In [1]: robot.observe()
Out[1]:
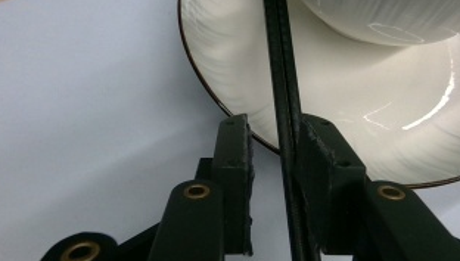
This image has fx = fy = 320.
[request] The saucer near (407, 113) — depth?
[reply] 16 cm
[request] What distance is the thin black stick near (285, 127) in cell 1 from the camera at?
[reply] 11 cm
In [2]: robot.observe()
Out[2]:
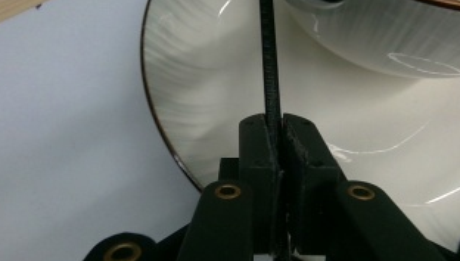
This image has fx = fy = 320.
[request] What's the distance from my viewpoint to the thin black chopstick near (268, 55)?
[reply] 10 cm
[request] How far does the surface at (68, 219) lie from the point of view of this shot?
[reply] 13 cm
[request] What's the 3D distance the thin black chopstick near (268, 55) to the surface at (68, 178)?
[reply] 10 cm
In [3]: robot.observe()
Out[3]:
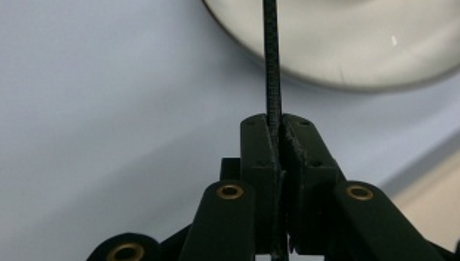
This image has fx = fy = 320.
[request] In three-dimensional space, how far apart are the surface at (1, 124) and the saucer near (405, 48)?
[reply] 23 cm
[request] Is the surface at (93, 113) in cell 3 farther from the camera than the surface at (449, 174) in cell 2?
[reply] Yes
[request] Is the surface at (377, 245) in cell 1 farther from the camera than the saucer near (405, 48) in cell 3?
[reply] No
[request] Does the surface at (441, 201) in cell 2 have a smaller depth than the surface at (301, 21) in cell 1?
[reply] Yes
